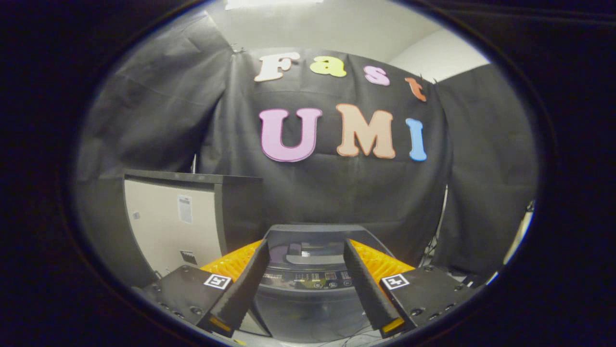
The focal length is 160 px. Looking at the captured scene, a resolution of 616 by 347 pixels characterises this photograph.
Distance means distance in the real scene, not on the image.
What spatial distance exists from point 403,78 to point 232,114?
287 millimetres

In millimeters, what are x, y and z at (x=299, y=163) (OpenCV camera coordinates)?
(-13, -19, 161)

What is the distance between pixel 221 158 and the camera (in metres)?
0.155

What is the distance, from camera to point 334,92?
16.9 centimetres

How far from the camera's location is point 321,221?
167 millimetres

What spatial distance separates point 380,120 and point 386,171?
0.071m

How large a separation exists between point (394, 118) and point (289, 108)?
0.433ft

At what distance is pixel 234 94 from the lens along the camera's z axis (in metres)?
0.157

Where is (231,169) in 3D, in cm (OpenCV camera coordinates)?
(-8.8, -1.3, 15.6)

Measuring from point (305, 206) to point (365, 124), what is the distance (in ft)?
0.416

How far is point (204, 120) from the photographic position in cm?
14.3

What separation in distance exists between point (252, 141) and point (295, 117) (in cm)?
5.6

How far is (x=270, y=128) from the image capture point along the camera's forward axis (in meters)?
0.159

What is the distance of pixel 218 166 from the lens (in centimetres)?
15.4

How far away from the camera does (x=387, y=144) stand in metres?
0.166

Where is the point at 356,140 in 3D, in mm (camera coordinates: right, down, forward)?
(49, -49, 164)

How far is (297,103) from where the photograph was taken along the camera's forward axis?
0.532 ft

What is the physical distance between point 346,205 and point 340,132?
0.090 m
